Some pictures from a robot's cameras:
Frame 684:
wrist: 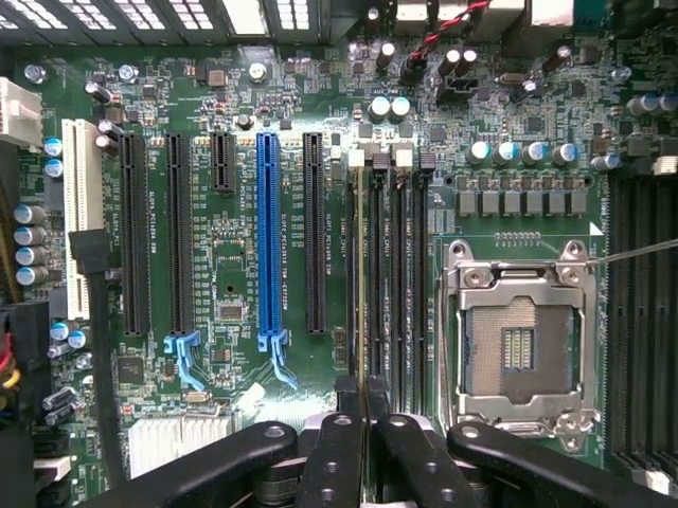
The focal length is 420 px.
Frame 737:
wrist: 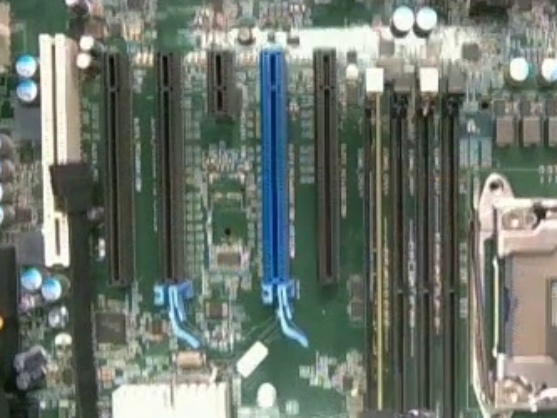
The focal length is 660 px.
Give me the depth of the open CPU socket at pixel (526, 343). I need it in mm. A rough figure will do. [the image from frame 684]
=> Looking through the camera, the open CPU socket at pixel (526, 343) is about 198 mm away.
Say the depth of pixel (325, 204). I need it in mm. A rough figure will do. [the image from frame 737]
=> The distance between the camera and pixel (325, 204) comes out to 261 mm.
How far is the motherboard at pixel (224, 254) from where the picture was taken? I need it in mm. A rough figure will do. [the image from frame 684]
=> The photo places the motherboard at pixel (224, 254) at a depth of 195 mm.
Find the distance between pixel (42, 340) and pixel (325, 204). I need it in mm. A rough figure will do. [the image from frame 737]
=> The distance from pixel (42, 340) to pixel (325, 204) is 127 mm.
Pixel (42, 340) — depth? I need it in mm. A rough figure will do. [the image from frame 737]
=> Relative to the camera, pixel (42, 340) sits at a depth of 277 mm.
